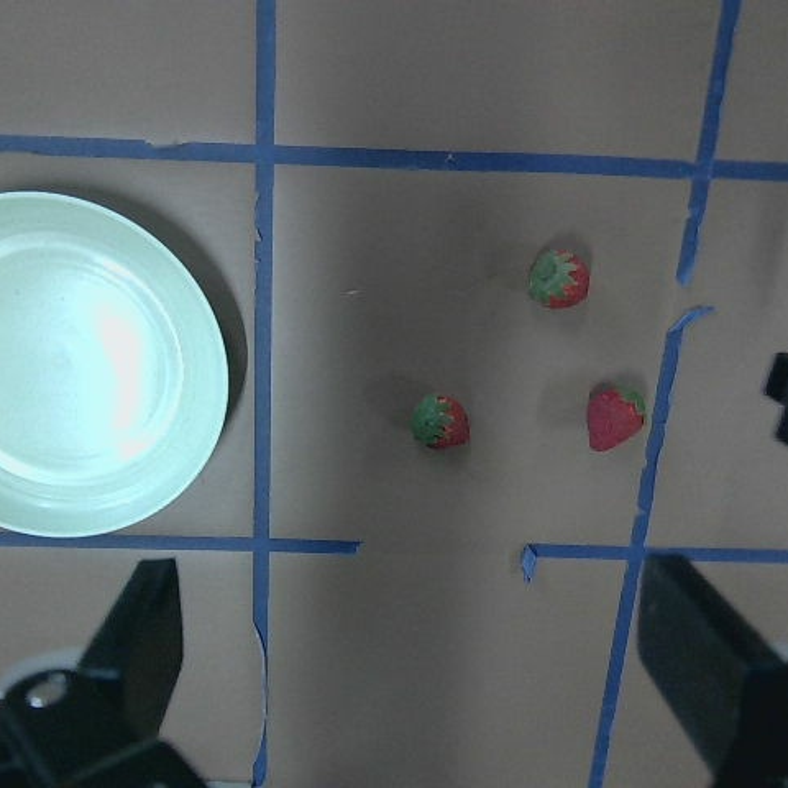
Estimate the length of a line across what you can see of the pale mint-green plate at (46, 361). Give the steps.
True size: about 19.8 cm
Edges: (46, 194), (46, 536)
Apparent size = 536 - 194 = 342 px
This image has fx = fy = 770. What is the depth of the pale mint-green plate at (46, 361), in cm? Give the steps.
Distance = focal length * true size / apparent size = 770 * 19.8 / 342 = 44.6 cm
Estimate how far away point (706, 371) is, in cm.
45.3
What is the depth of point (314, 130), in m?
0.41
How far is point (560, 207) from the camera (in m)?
0.42
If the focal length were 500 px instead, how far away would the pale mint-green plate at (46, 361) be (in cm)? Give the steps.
Distance = focal length * true size / apparent size = 500 * 19.8 / 342 = 28.9 cm
